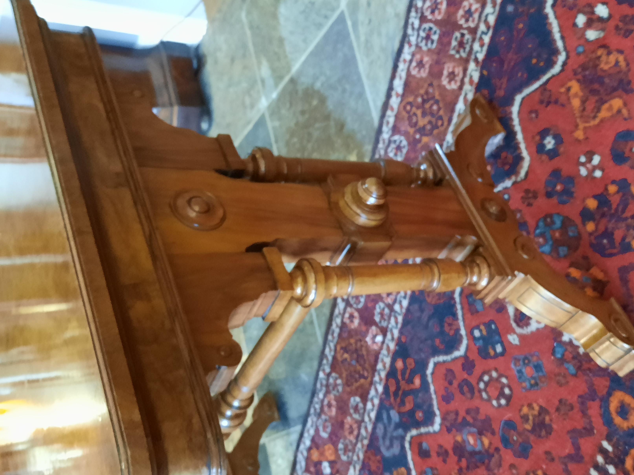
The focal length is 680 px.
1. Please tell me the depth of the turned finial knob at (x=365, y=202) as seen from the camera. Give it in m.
1.229m
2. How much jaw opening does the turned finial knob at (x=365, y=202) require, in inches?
3.6in
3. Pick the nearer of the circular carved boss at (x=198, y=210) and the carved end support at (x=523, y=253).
the circular carved boss
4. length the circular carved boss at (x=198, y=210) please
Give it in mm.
92mm
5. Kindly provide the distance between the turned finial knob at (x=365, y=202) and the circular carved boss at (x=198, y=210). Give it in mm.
302mm
